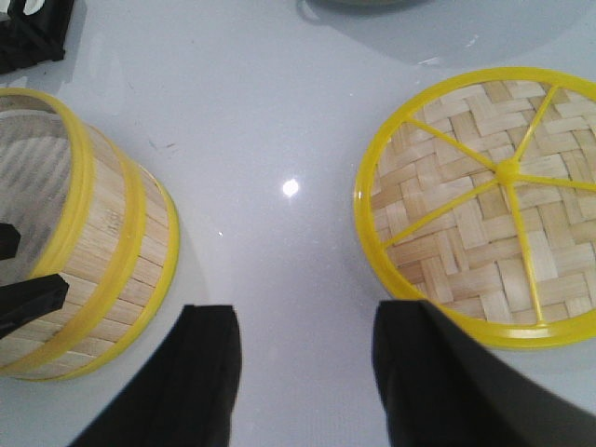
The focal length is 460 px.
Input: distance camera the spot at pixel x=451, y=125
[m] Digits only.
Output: 0.36
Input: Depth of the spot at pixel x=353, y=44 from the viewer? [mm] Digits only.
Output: 462
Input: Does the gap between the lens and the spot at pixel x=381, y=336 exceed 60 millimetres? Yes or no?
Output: Yes
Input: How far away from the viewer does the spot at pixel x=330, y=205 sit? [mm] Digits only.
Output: 399
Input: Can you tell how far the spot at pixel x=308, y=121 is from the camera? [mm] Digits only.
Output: 440
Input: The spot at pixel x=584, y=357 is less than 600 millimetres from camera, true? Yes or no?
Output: Yes
